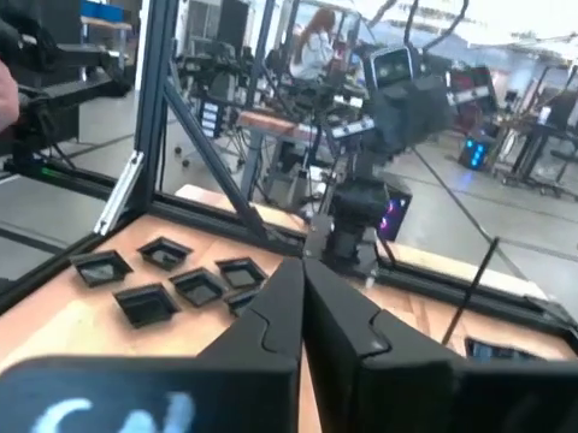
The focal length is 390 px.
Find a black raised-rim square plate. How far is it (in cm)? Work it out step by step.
Location: (145, 301)
Opposite edges: (123, 311), (172, 298)
Apparent size = sqrt((172 - 123)^2 + (311 - 298)^2) = 51 px
Actual size ≈ 5.7 cm
Distance from the camera = focal length * actual size / apparent size = 390 * 5.7 / 51 = 43.6 cm
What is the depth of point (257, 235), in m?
0.65
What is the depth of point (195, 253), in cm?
59.1
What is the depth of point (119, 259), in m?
0.52
